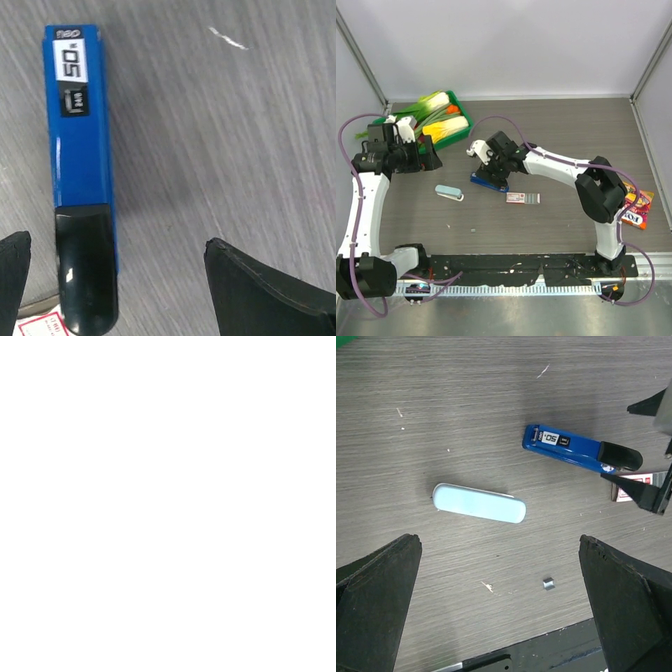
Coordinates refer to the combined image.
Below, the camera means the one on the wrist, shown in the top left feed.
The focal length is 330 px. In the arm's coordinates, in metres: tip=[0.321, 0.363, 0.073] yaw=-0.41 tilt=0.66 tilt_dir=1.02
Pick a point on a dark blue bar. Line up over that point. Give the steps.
Dark blue bar: at (80, 152)
Going straight down, the gripper lands at: (115, 241)
Gap right in the image ≈ -0.015 m
Gap up in the image ≈ 0.039 m
Image right, in the arm's axes = (cos(yaw), sin(yaw)) = (cos(-0.41), sin(-0.41)) = (0.917, -0.399)
Image up, in the arm's axes = (-sin(yaw), cos(yaw)) = (0.399, 0.917)
Move = gap right × image right + gap up × image up = -0.015 × (0.917, -0.399) + 0.039 × (0.399, 0.917) = (0.002, 0.042) m
Target = tip + move = (0.321, 0.363) + (0.002, 0.042) = (0.323, 0.405) m
Distance to move = √(0.002² + 0.042²) = 0.042 m
Lined up already (within 0.02 m)? 0.042 ≥ 0.02, so no
